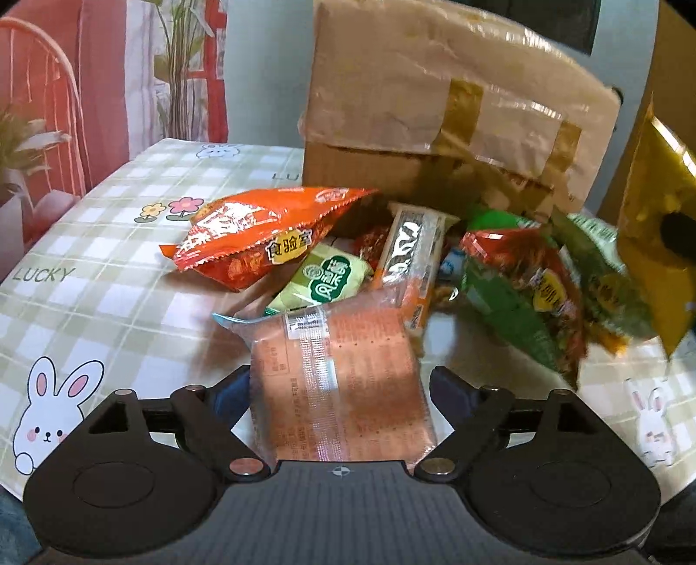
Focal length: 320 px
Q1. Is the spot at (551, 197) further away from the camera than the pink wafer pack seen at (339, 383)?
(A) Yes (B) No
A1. (A) Yes

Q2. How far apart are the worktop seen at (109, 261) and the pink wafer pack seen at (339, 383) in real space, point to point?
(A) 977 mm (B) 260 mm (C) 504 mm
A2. (B) 260 mm

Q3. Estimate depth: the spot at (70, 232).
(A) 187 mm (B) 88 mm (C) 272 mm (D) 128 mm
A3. (C) 272 mm

